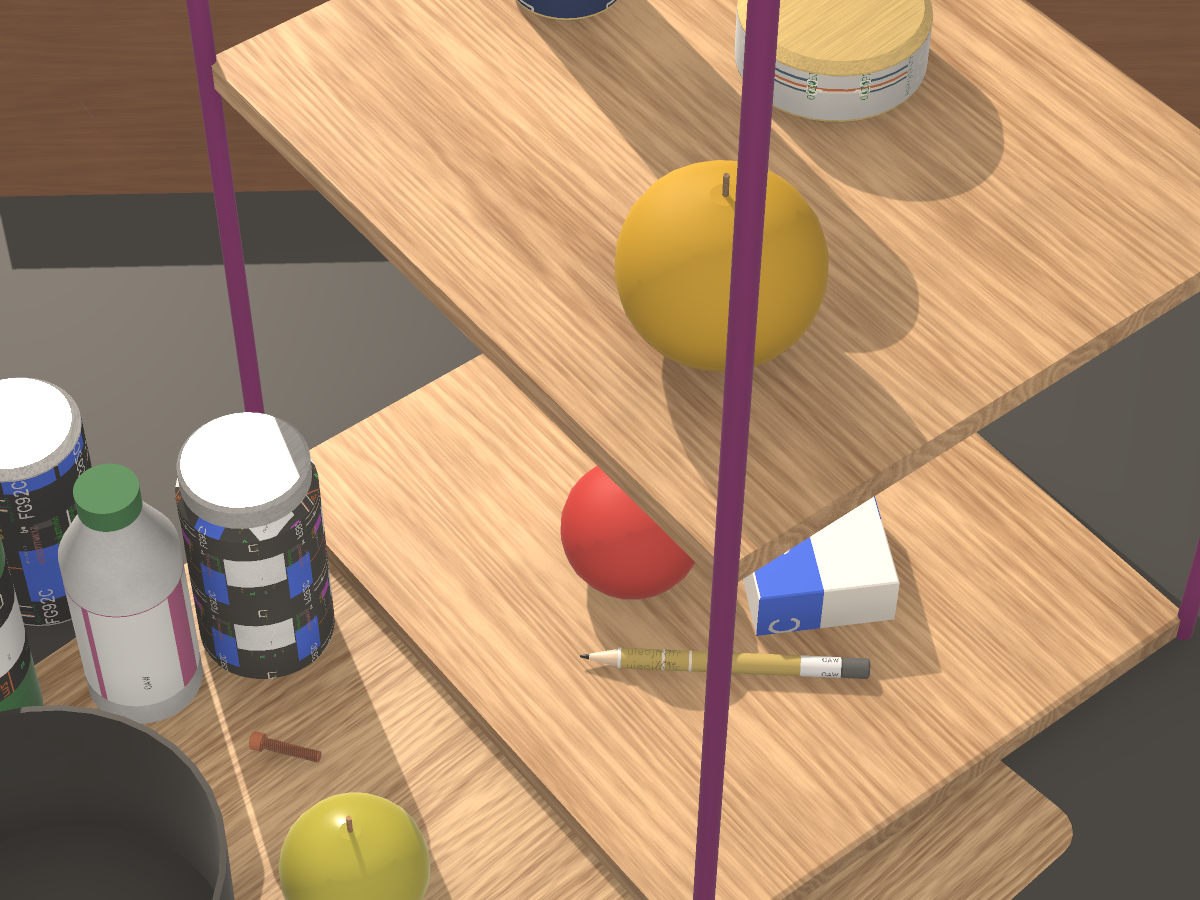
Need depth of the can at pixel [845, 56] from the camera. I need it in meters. 1.14 meters
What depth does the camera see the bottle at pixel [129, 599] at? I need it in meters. 1.24 meters
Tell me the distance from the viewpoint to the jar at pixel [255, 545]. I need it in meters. 1.25 meters
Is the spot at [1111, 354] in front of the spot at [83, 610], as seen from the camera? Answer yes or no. no
